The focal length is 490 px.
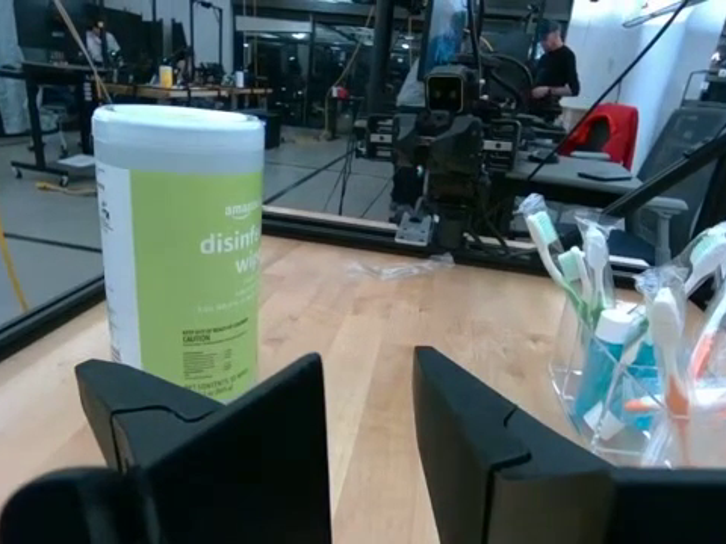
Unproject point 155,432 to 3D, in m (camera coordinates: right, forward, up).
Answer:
(-0.029, 0.067, -0.022)

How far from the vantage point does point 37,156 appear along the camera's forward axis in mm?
4658

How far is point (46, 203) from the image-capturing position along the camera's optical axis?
394.9 cm

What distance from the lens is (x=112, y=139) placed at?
28.4 centimetres

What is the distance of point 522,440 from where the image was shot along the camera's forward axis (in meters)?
0.07

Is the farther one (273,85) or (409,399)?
(273,85)

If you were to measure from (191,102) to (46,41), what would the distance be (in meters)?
1.29

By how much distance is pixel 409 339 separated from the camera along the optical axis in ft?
1.72

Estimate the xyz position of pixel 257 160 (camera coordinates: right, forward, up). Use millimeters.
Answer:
(-69, 321, 73)

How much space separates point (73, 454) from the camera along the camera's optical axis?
1.066 feet

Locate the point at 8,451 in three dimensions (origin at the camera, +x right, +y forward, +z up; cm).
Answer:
(-23.6, 32.1, -11.9)

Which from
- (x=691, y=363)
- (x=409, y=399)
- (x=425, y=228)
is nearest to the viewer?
(x=691, y=363)

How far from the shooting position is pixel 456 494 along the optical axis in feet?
0.25

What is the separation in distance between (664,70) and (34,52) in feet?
18.04

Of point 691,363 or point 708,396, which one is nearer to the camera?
point 708,396

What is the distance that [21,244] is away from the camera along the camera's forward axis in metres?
3.08

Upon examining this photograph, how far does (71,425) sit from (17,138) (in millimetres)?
6295

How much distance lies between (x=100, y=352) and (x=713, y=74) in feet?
16.47

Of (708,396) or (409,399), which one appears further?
(409,399)

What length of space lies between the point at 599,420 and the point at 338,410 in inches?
8.24

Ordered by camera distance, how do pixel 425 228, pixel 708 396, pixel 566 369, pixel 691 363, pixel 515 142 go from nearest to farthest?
1. pixel 708 396
2. pixel 691 363
3. pixel 566 369
4. pixel 515 142
5. pixel 425 228

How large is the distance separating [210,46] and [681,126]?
4.37 metres

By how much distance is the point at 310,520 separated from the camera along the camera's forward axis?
0.08 metres
